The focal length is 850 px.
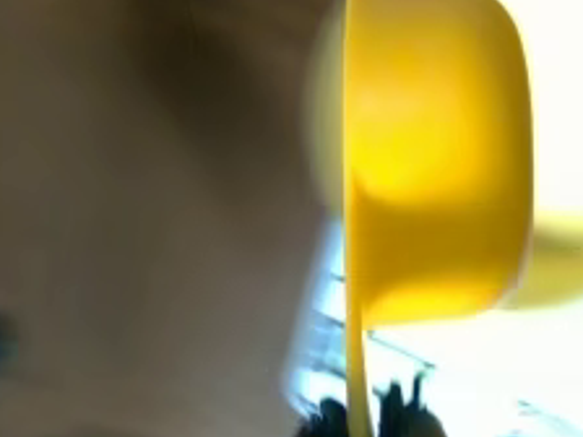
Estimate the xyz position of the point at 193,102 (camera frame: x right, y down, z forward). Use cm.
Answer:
(-4.4, -5.3, 38.7)

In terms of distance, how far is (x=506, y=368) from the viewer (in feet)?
0.973

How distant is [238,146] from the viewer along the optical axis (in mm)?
375

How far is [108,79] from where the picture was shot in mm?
412

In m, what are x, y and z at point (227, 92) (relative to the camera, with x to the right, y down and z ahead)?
(-0.028, -0.057, 0.378)

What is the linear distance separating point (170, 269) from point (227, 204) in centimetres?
4.3

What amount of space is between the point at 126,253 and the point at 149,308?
28 mm

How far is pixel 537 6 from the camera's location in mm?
247

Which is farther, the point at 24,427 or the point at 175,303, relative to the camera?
the point at 24,427

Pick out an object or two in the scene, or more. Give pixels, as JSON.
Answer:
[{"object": "yellow measuring scoop", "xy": [435, 149]}]

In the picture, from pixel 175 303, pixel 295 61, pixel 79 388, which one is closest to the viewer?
pixel 295 61

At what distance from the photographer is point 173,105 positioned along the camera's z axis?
1.288 ft

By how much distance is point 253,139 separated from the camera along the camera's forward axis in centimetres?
37.2

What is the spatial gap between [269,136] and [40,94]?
137 millimetres

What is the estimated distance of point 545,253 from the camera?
24.2 cm

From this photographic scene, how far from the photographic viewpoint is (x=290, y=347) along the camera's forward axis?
1.189 ft

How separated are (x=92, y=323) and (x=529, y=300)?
0.244m
